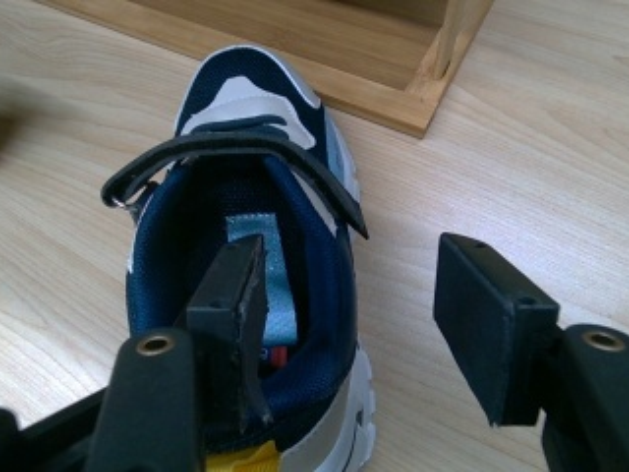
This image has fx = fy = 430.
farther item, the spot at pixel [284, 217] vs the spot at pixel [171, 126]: the spot at pixel [171, 126]
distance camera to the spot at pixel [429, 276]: 210 mm
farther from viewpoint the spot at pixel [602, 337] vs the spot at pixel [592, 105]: the spot at pixel [592, 105]
